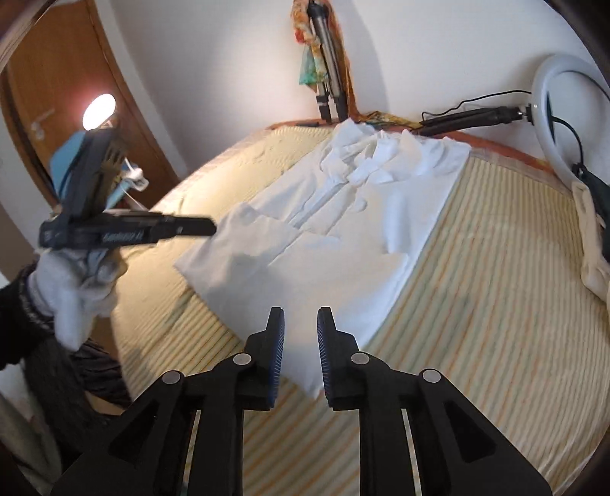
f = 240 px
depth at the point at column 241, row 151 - 52.9 cm
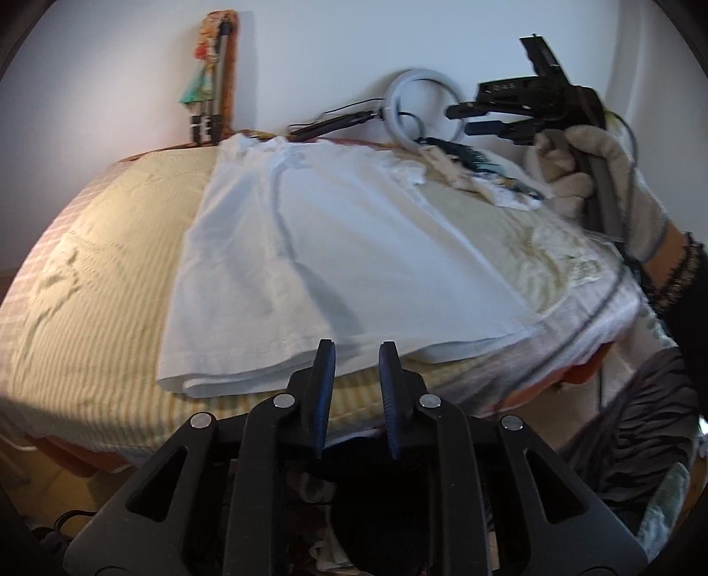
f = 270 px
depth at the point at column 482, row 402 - 19.6 cm
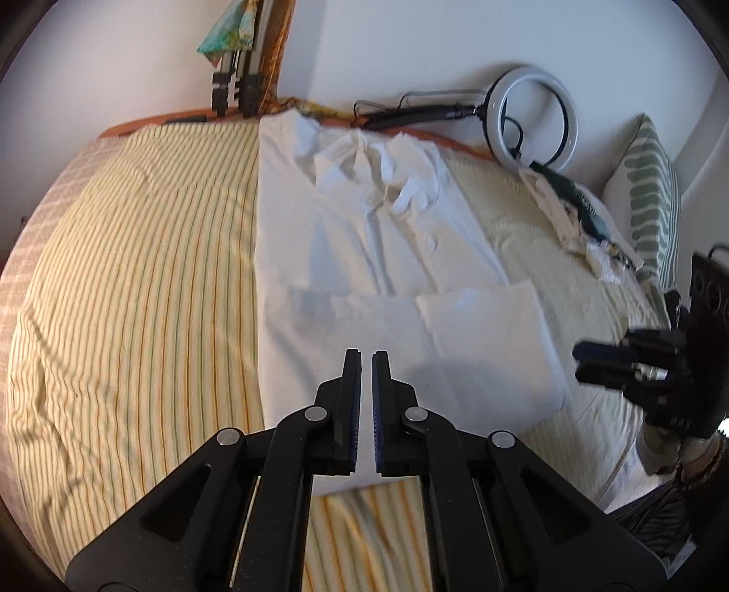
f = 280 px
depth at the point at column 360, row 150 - 29.2 cm
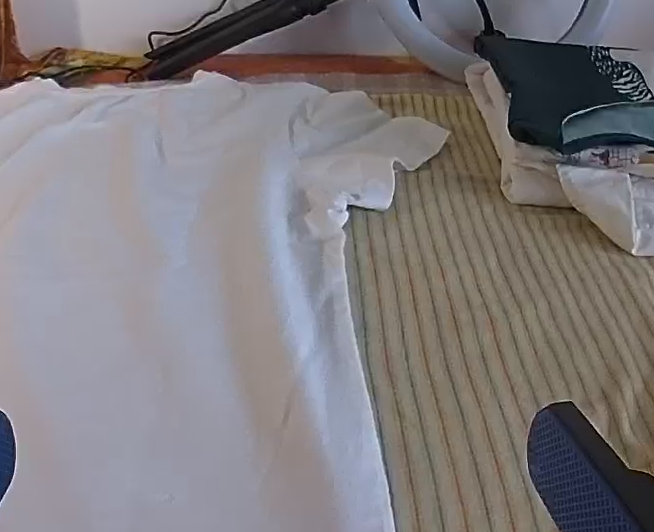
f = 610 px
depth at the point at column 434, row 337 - 29.9 cm
